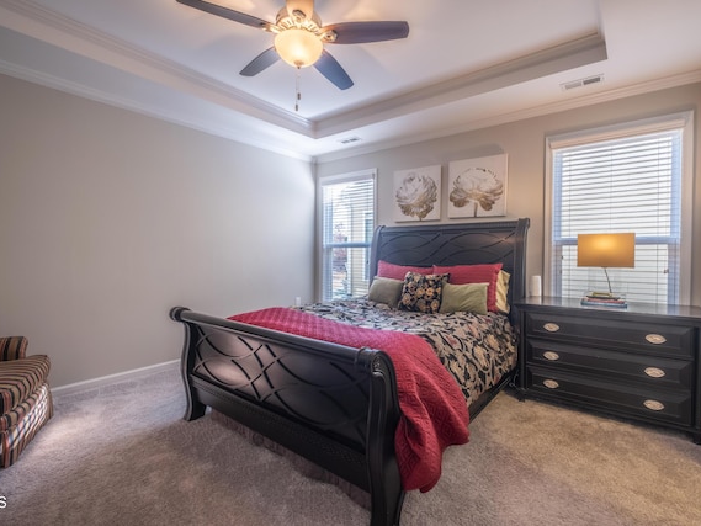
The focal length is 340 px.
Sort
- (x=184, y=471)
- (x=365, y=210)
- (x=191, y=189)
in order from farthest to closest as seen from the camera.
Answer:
1. (x=365, y=210)
2. (x=191, y=189)
3. (x=184, y=471)

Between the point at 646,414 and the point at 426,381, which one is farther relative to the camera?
the point at 646,414

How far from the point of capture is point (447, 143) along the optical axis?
3.97 m

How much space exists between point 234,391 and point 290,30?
226 cm

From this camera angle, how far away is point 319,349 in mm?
1633

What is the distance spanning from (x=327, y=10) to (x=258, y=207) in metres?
2.59

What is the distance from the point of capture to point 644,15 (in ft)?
6.59

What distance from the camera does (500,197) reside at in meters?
3.55

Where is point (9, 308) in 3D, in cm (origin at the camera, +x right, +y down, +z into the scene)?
(-266, 36, 277)

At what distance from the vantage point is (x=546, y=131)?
130 inches

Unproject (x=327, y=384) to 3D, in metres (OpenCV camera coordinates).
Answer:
(-0.12, 0.62, 1.74)

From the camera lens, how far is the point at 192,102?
3.33m

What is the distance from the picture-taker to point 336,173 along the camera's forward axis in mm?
5032

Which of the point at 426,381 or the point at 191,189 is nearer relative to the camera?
the point at 426,381

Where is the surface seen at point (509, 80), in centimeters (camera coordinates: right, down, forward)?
(136, -155, 289)

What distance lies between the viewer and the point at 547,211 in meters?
3.28

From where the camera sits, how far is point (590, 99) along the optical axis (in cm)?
303

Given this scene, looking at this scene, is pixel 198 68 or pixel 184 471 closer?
pixel 184 471

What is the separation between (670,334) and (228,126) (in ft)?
14.5

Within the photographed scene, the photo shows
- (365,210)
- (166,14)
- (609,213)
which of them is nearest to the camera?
(166,14)

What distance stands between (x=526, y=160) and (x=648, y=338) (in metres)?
1.92

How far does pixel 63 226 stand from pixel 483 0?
3655 mm

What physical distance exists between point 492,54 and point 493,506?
3113 millimetres
